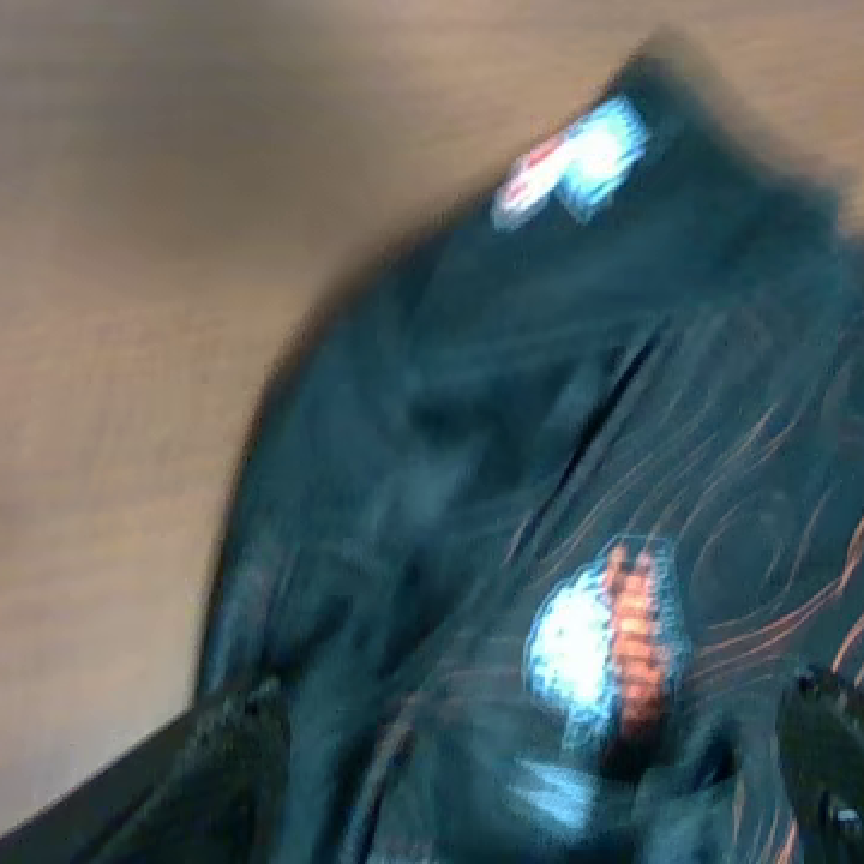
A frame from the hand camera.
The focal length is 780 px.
The gap from the gripper tips to the chest logo located at (x=601, y=637) is around 20.4 cm.
